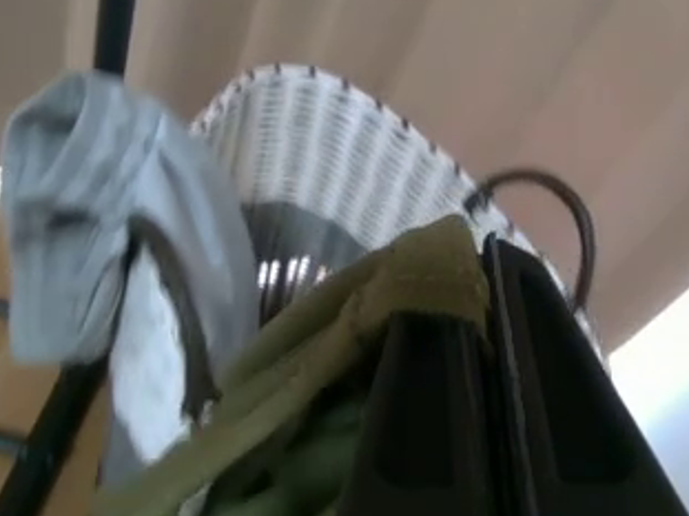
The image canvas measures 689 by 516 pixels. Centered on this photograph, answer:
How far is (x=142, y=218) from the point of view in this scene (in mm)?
427

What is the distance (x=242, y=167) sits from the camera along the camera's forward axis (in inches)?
28.69

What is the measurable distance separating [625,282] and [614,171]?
0.173 metres

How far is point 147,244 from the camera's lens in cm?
42.4

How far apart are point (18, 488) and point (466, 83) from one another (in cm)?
65.5

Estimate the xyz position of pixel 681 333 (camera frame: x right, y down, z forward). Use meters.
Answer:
(0.468, 0.104, 0.960)

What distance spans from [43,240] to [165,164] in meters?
0.091

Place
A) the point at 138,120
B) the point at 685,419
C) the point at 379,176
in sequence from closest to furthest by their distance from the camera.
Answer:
the point at 138,120 → the point at 379,176 → the point at 685,419

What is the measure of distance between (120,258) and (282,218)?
36.4cm

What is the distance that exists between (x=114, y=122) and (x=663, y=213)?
0.756 m

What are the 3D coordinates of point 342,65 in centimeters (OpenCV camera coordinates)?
(0.0, -22.4, 86.2)

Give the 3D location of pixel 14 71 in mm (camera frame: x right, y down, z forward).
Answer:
(-387, -219, 910)

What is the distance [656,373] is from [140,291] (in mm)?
800

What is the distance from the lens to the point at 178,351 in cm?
41.8

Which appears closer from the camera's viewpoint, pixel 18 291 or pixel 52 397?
pixel 18 291

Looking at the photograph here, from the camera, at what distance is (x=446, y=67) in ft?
2.812

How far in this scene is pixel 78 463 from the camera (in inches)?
31.99

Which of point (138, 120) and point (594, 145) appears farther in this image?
point (594, 145)

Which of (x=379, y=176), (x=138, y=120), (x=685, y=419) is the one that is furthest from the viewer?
(x=685, y=419)

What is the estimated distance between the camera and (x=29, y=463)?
0.755 m

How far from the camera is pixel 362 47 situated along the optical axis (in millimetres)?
845

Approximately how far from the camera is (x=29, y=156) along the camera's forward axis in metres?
0.419
